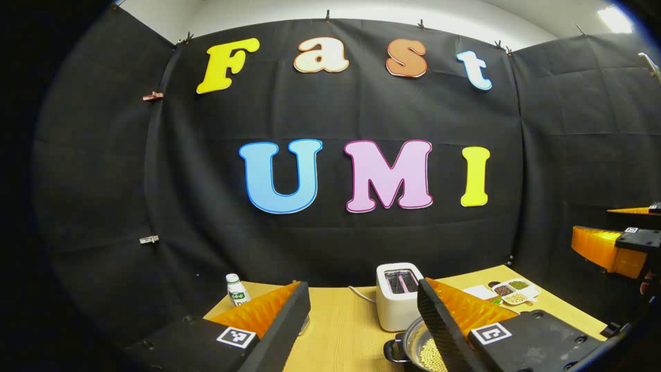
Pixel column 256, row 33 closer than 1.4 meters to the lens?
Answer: yes
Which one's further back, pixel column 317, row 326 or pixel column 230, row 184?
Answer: Pixel column 230, row 184.
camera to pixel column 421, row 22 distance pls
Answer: 0.793 meters or so.
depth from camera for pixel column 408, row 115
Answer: Pixel column 408, row 115 sits about 0.851 meters away.
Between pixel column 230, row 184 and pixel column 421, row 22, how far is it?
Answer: They're about 1.289 meters apart.
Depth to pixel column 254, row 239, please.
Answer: It's 0.897 meters away.
